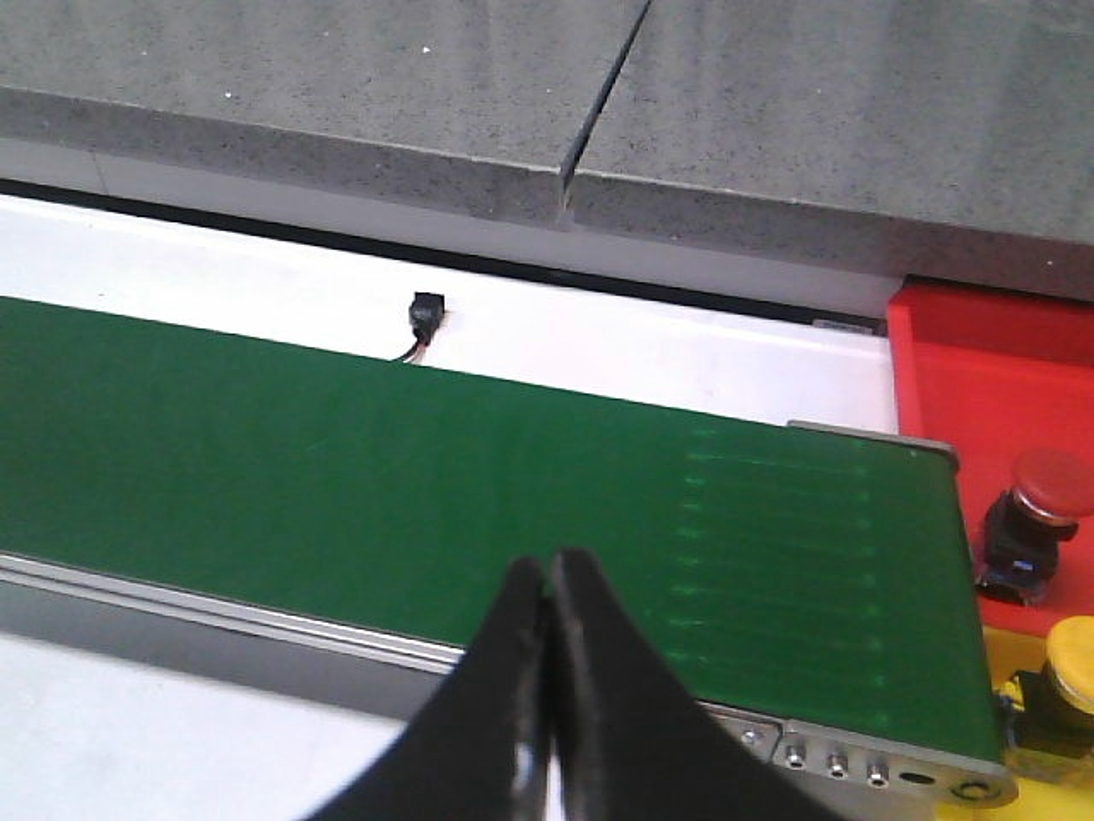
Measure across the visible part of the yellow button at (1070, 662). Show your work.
True size ~ 3.2 cm
Endpoints: (1070, 618), (1070, 703)
Size in pixels = 703 - 618 = 85 px
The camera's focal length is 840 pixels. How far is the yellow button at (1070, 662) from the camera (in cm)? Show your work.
Depth = focal length * true size / size in pixels = 840 * 3.2 / 85 = 31.6 cm
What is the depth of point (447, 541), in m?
0.352
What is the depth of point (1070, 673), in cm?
31.3
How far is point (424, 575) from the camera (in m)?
0.340
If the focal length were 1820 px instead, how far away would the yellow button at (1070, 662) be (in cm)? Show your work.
Depth = focal length * true size / size in pixels = 1820 * 3.2 / 85 = 68.5 cm
